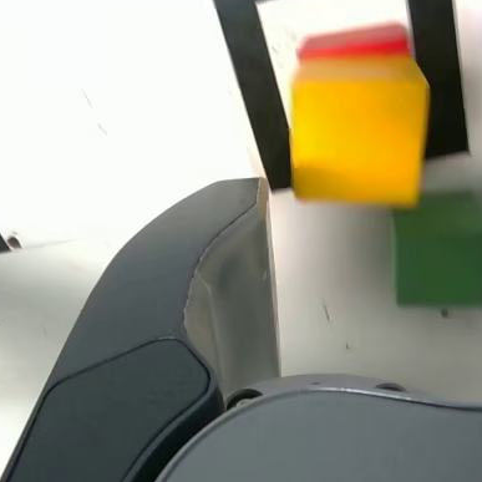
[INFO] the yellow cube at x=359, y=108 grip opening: 4.0 centimetres
